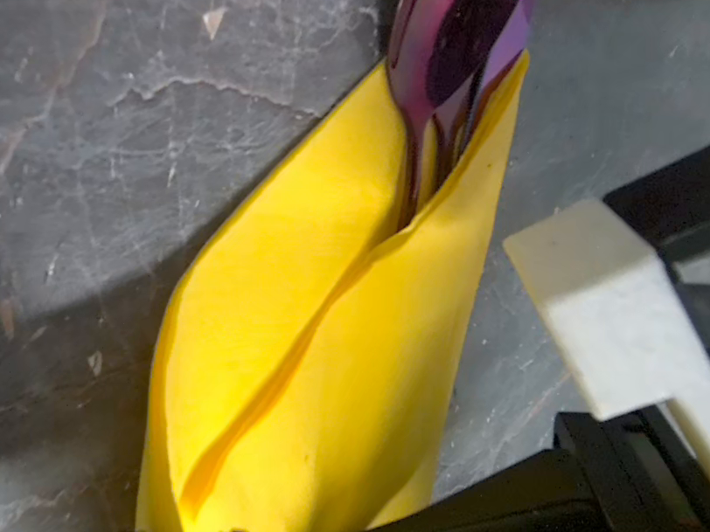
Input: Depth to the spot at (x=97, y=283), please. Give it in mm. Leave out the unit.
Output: 104
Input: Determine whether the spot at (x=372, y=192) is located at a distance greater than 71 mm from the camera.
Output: yes
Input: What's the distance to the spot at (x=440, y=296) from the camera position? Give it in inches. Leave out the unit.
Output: 7.3
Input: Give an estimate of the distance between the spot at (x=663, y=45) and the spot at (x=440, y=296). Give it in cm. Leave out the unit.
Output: 19.3
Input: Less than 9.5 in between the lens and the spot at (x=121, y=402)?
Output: yes
